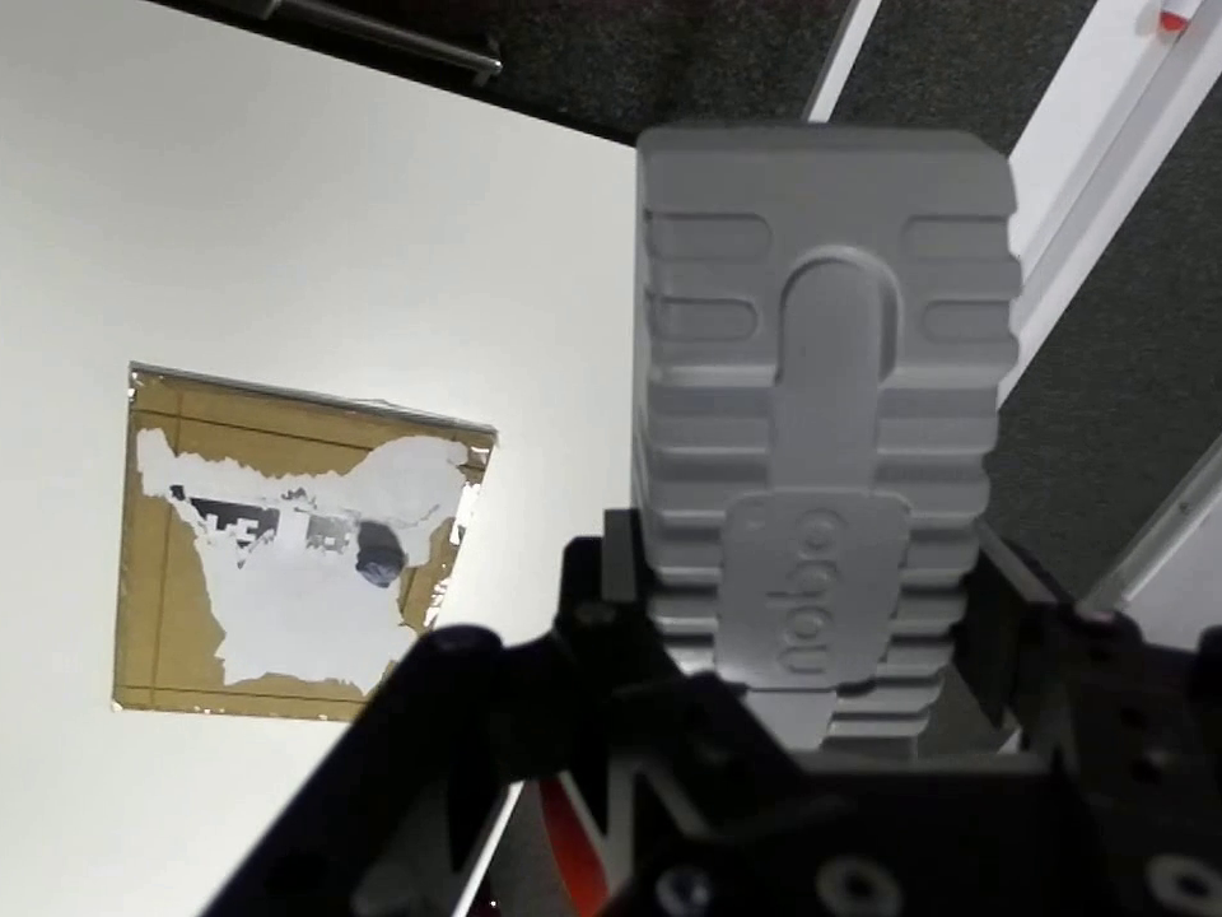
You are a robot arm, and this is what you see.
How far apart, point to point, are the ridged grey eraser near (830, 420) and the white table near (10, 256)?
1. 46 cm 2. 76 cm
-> 1.
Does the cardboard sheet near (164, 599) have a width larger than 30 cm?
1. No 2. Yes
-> 1.
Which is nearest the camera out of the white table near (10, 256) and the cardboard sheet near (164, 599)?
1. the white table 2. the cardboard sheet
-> 1.
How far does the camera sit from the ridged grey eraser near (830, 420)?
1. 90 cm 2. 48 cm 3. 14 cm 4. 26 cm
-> 3.
